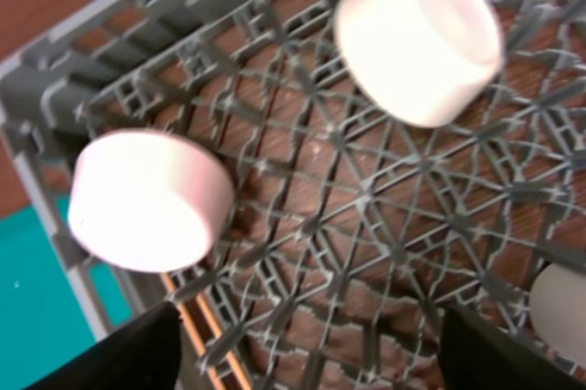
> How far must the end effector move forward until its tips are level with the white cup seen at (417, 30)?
16.6 cm
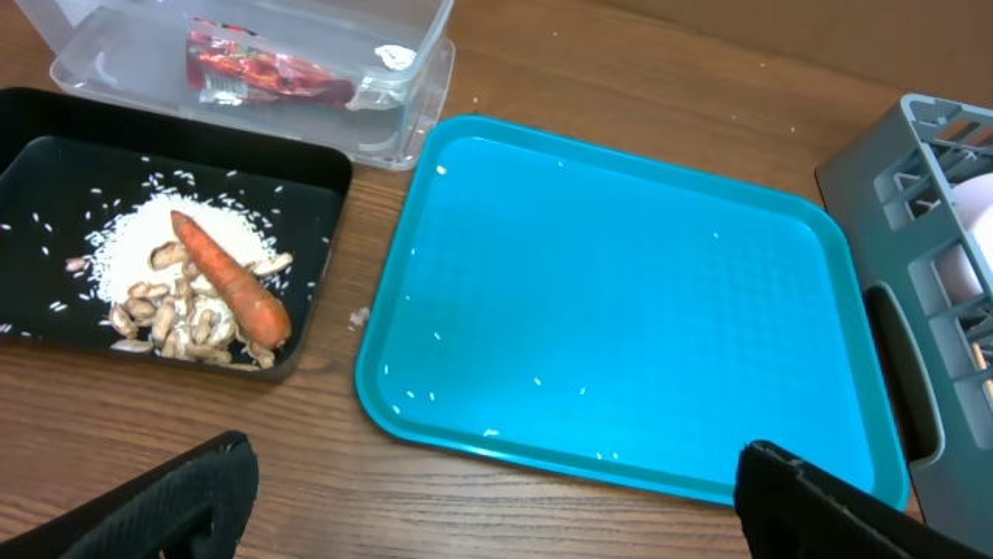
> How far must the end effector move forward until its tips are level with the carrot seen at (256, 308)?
21.5 cm
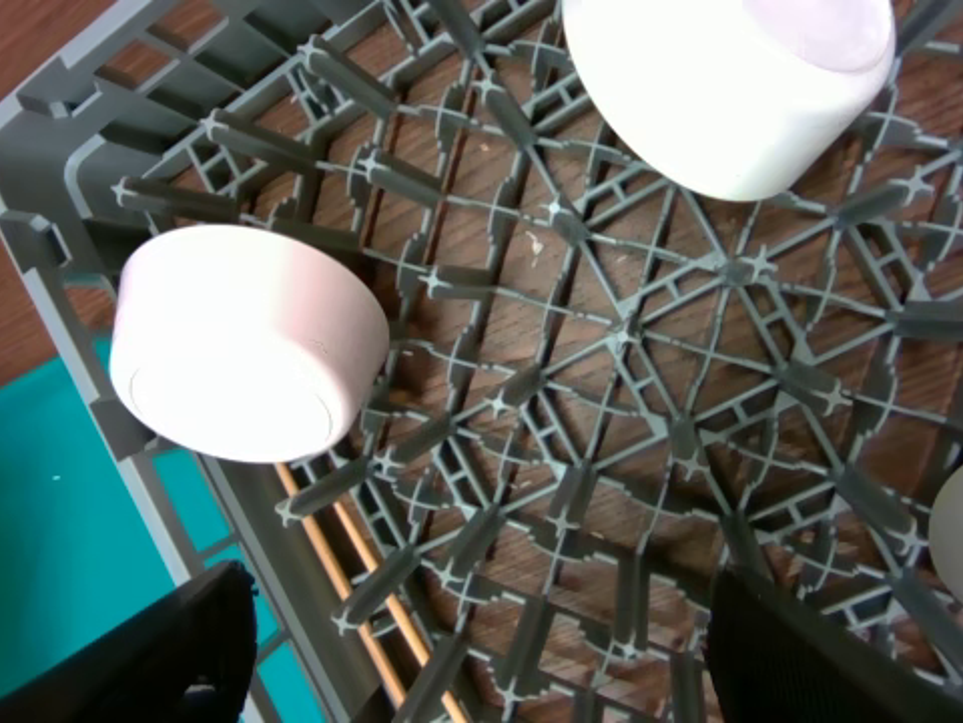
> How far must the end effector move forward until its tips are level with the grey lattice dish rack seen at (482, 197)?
26.3 cm
